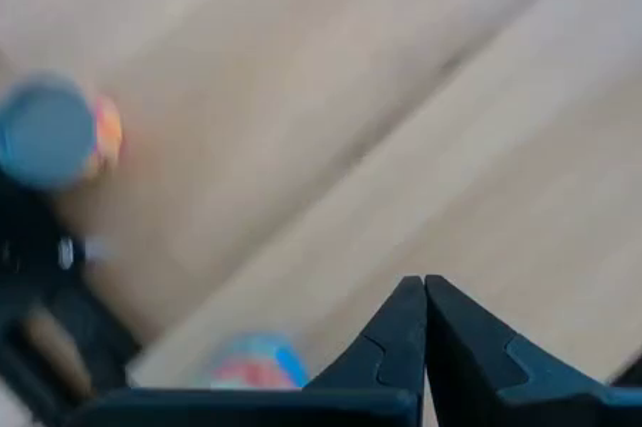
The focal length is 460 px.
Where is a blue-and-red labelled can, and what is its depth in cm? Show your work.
Pixel: (59, 133)
Endpoints: (32, 187), (78, 87)
Apparent size = √((78 - 32)² + (187 - 87)²) = 110 px
Real size ≈ 6.9 cm
Distance from the camera = focal length · real size / apparent size = 460 · 6.9 / 110 = 28.9 cm
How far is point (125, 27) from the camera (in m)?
0.313
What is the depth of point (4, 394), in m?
0.309
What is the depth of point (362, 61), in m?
0.315
